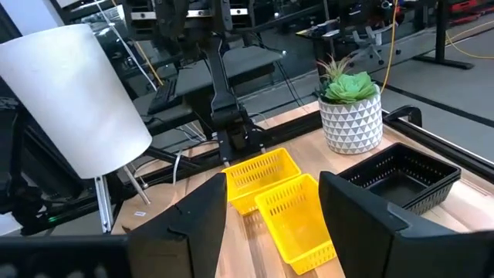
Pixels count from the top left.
<question>For horizontal centring in the photo, must the black basket at pixel 405,176 travel left or right?
A. right B. left</question>
<answer>B</answer>
<question>Horizontal direction for moving the black basket at pixel 405,176 to the yellow basket at pixel 289,204? (left/right)
A. right B. left</question>
<answer>B</answer>
<question>Is 50 centimeters forward too far, in the sense that the gripper's fingertips would go past the yellow basket at pixel 289,204?
A. No B. Yes</question>
<answer>B</answer>
<question>Gripper should avoid the yellow basket at pixel 289,204. Up or down in the image?
A. up B. down</question>
<answer>A</answer>
